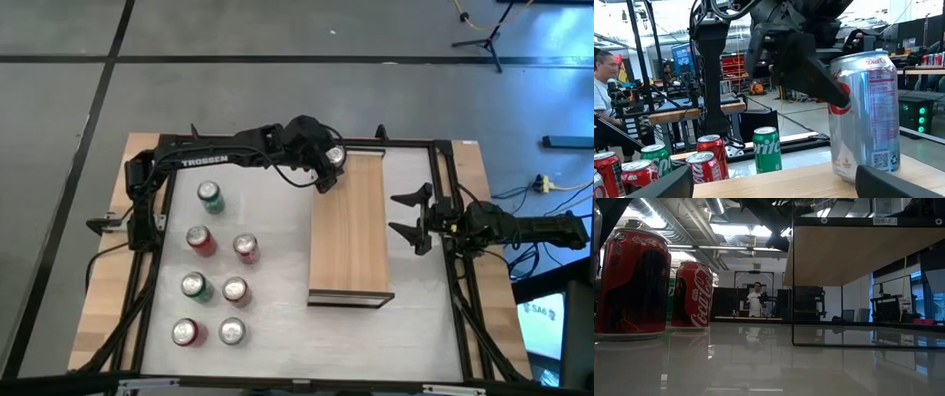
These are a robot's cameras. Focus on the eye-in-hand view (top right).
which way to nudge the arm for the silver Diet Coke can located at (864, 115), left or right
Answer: right
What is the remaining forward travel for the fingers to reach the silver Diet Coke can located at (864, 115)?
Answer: 4.9 in
